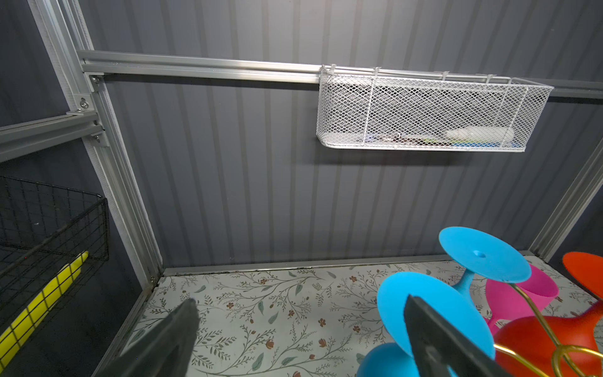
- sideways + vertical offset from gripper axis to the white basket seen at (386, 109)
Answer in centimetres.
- 14.3 cm to the right, 4.2 cm up
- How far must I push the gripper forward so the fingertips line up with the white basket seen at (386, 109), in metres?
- approx. 0.299 m
